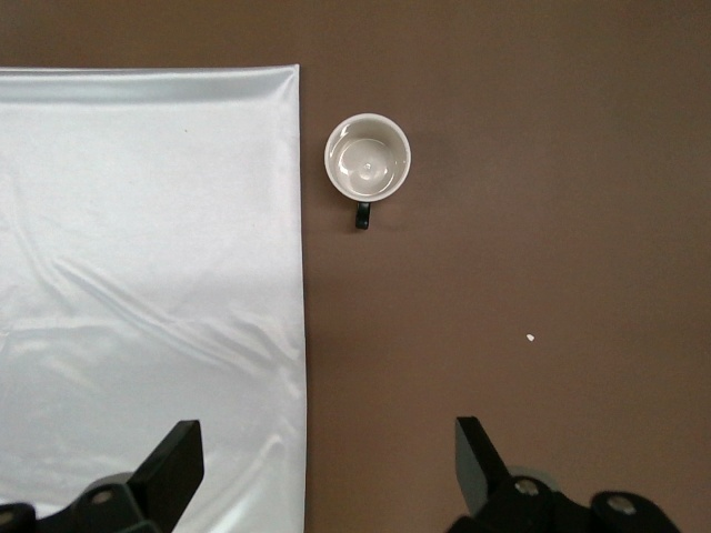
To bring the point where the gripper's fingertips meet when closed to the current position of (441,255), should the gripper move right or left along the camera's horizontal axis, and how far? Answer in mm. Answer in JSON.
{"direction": "right", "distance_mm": 120}

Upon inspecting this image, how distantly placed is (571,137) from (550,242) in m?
0.137

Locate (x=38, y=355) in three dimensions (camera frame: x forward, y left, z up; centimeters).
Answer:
(59.5, 44.7, -12.3)

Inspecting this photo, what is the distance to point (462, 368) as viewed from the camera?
58.0 cm

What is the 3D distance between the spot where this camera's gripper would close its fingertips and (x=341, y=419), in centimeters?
45.4

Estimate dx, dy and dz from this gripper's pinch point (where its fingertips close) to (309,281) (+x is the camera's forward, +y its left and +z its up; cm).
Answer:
(41.1, 5.4, 4.2)

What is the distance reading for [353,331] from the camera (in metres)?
0.580

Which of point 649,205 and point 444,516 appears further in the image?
point 444,516

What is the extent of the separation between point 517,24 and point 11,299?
764 millimetres

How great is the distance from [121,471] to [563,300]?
66.0 cm

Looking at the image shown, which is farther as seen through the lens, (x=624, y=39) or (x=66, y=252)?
(x=66, y=252)

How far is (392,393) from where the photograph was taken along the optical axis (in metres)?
0.587

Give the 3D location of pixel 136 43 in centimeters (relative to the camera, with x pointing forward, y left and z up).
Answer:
(55.0, 28.7, 29.0)

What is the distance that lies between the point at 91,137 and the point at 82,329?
26.1 cm

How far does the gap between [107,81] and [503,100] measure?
51.3 centimetres

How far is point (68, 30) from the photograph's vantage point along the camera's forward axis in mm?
551

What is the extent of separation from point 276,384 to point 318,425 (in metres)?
0.082

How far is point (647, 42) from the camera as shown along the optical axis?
1.744 ft

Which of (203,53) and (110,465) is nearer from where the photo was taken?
(203,53)

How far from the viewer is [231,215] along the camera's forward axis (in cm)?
57.0

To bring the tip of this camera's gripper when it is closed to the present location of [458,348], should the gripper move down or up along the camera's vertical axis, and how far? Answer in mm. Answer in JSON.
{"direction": "down", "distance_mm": 47}

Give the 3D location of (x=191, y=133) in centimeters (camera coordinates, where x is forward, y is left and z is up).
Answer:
(56.0, 21.8, 17.6)

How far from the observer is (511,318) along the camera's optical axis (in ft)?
1.873

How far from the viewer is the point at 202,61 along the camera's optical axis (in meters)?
0.550

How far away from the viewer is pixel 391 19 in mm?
539
